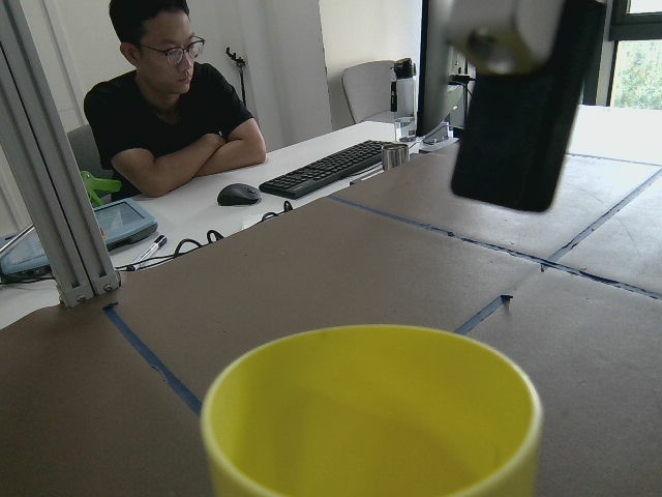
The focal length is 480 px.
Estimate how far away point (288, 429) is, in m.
0.138
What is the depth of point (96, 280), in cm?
58.9
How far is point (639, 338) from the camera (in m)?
0.423
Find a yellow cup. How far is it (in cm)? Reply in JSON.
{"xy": [366, 411], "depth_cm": 14.4}
